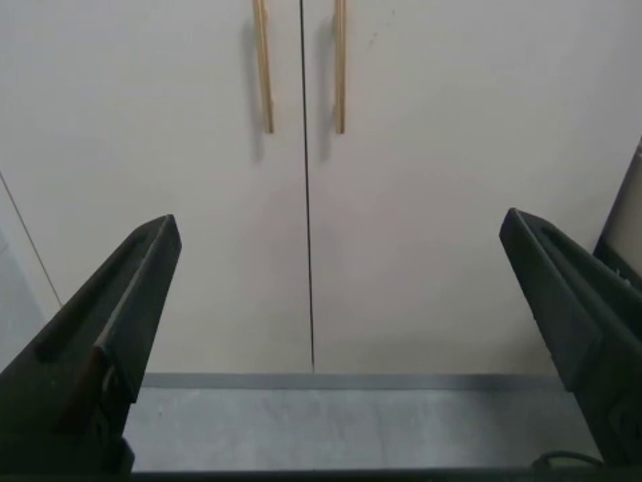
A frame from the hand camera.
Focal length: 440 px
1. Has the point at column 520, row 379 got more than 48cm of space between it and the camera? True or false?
True
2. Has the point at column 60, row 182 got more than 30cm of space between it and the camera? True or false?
True
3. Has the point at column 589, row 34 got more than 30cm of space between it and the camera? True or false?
True
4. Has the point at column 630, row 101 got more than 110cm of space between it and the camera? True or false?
False
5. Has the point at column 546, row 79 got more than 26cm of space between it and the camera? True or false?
True
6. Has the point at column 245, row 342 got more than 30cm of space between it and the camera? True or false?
True
